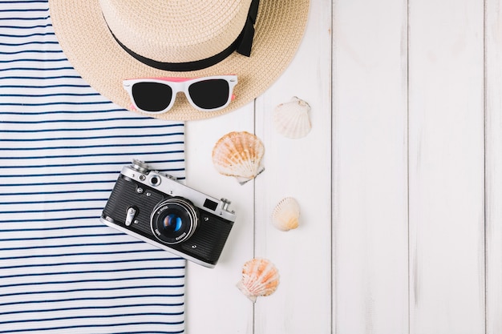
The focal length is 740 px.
Question: Please verify whether the lens is less than 0.4 m from the sunglasses.
Answer: no

Question: please estimate depth for the vintage camera
Answer: That's 0.847 m.

Question: Quick one: depth of the pink sunglasses frame?
Answer: Approximately 0.837 m.

Question: The ridged seashell at 239,155 — depth?
Answer: Its depth is about 0.901 m.

Question: Check whether the distance from the camera to the lens focus ring is below 2 m.
Answer: yes

Question: Checking: how far is the dark sunglass lens at 209,93 from my camera right now?
Answer: Maybe 0.852 m.

Question: does the spot at 352,47 sit further than 0.4 m away from the lens
Answer: yes

Question: What's the camera's distance to the spot at 501,216?
Answer: 0.947 m or so.

